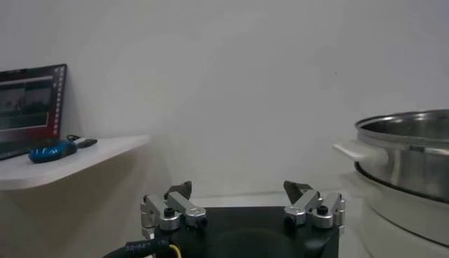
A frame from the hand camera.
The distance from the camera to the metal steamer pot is 28.0 cm.
